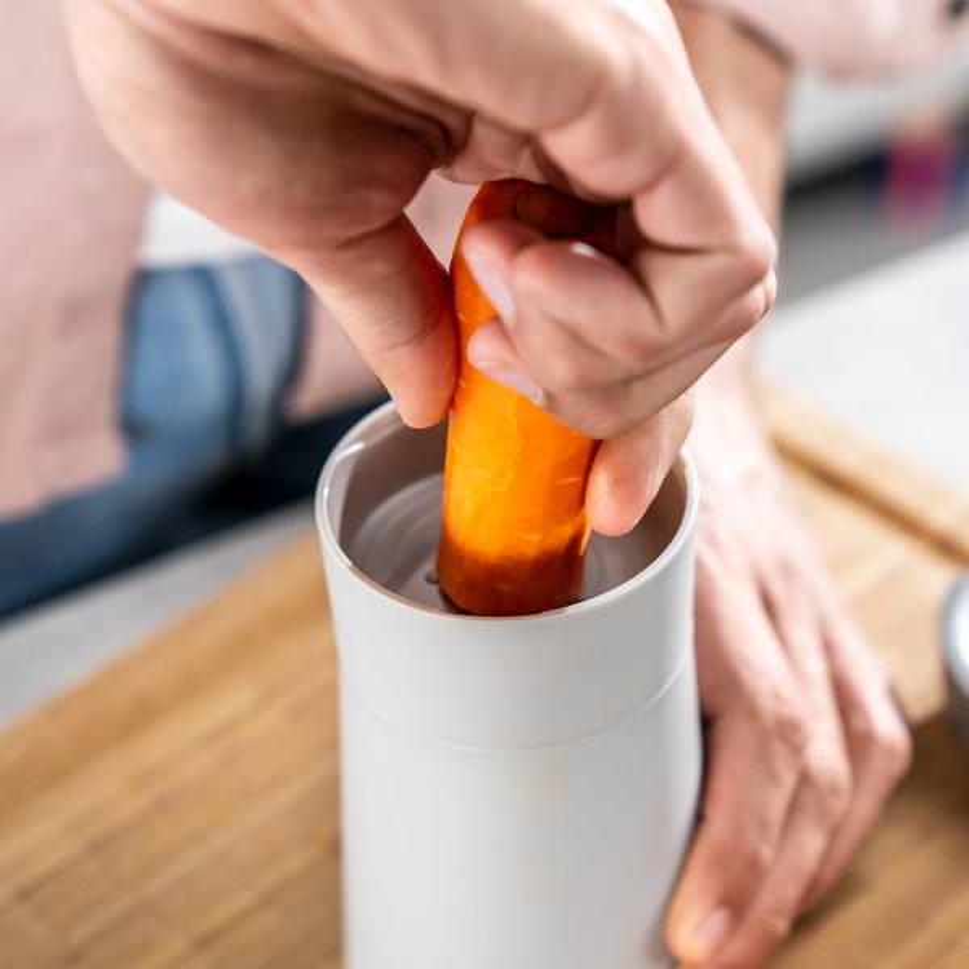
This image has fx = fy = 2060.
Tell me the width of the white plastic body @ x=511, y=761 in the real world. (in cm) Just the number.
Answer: 8.0
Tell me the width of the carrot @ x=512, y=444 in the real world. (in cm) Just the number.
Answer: 3.1
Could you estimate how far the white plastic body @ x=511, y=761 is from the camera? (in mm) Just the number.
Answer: 450
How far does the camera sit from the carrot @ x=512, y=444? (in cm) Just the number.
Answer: 42.1
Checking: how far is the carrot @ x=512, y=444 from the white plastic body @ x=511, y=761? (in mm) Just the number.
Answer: 74
